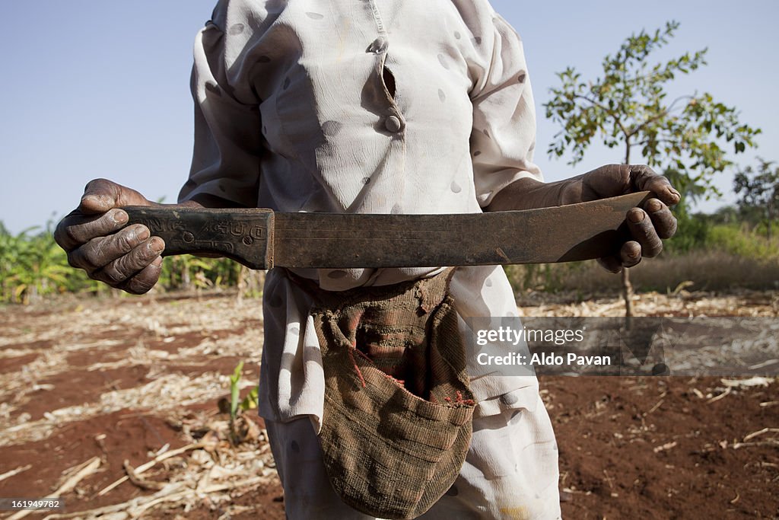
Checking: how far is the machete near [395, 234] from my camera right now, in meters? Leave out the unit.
0.620
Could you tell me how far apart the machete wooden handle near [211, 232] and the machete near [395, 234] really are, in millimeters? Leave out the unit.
159
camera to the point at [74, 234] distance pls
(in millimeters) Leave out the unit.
577
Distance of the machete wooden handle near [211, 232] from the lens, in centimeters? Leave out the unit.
61.2
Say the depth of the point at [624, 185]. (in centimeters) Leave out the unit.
66.5
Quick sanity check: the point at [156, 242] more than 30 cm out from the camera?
yes
